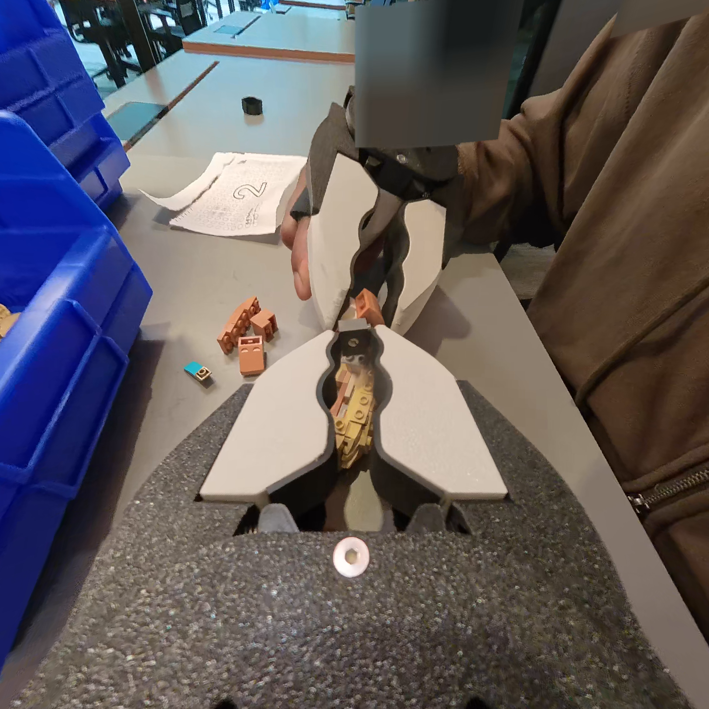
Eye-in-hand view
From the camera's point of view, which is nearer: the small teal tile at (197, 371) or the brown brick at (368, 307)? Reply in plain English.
The brown brick, by the look of it.
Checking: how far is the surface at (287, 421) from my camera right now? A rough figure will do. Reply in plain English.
8 cm.
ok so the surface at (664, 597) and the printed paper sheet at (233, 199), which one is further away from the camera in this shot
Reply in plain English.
The printed paper sheet at (233, 199) is the farther one.
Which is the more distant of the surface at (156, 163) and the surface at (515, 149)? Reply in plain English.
the surface at (156, 163)
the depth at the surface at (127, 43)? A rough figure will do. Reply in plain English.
Looks like 291 cm.
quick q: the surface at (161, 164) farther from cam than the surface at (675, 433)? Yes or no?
Yes.
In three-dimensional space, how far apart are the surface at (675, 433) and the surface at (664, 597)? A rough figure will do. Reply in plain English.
Straight line: 8 cm.
